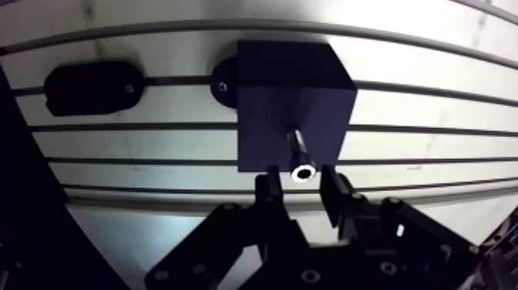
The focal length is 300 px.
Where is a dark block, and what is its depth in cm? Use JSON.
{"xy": [289, 92], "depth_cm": 17.3}
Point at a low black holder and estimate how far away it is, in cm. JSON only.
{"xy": [91, 87], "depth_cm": 22.5}
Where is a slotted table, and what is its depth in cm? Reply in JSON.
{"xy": [432, 123], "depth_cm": 27.9}
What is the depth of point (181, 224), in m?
0.37
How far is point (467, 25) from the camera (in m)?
0.20
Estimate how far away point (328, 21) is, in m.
0.21
